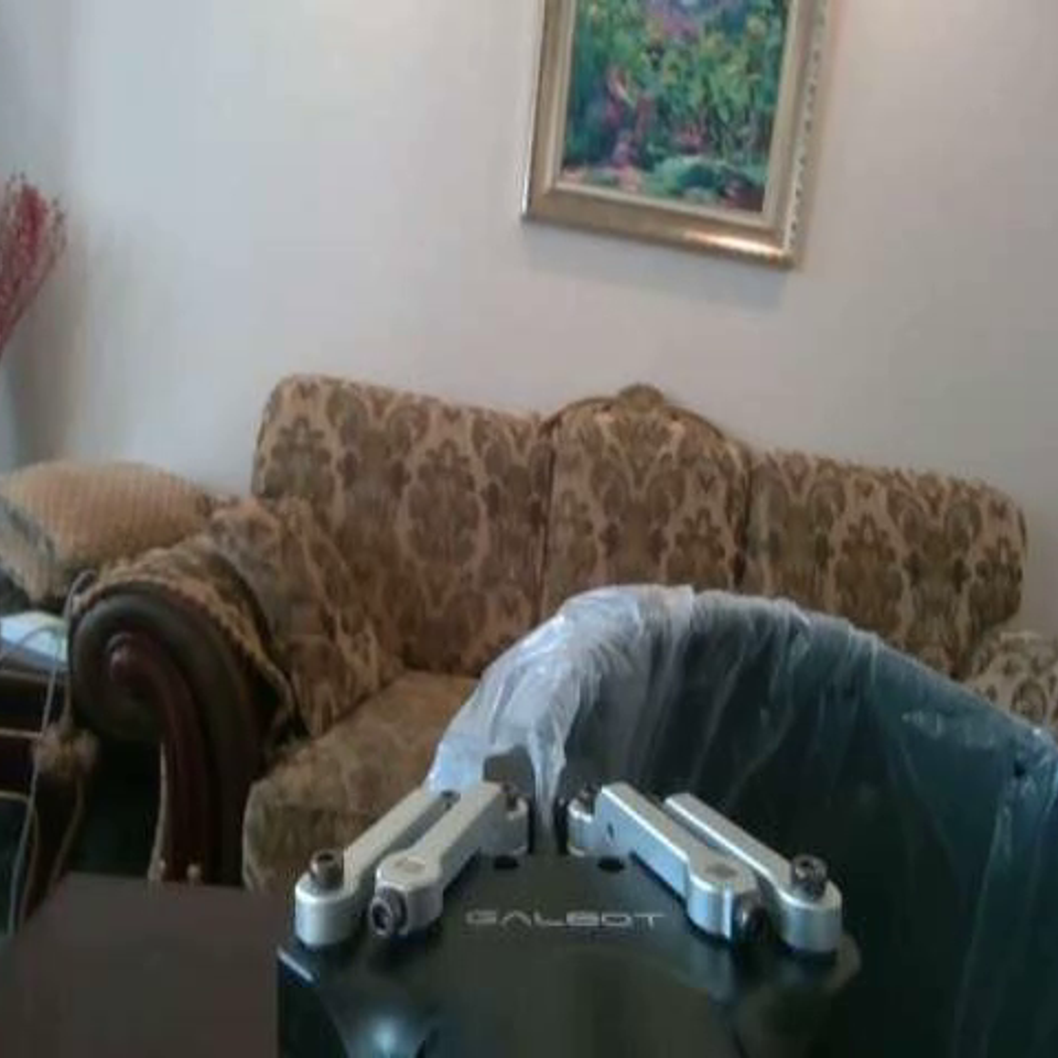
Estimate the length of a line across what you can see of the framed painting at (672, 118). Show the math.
True span ~ 80.2 cm
Edges: (536, 104), (810, 134)
Span in pixels = sqrt((810 - 536)**2 + (134 - 104)**2) = 276 px
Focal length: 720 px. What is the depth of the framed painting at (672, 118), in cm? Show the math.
Distance = focal length * true span / span in pixels = 720 * 80.2 / 276 = 209.2 cm
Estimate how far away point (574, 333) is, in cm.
213.7
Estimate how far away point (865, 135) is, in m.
2.118
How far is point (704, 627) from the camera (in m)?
0.271
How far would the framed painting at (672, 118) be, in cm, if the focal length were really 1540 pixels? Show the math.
Distance = focal length * true span / span in pixels = 1540 * 80.2 / 276 = 447.5 cm
